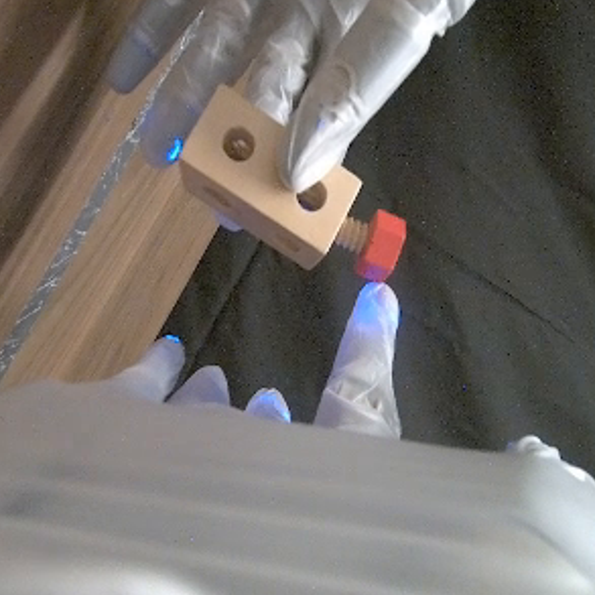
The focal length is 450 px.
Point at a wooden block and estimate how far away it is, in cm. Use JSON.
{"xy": [232, 151], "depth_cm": 16.1}
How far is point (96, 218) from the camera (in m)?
0.302
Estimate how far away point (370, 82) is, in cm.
15.0
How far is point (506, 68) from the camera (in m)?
0.626
